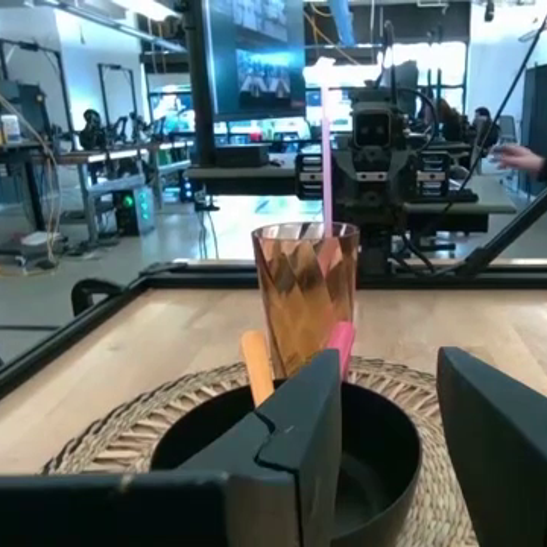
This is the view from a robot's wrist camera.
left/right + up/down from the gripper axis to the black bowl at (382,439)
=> right by 1.8 centimeters, down by 16.2 centimeters
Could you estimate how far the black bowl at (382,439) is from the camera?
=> approx. 33.6 centimeters
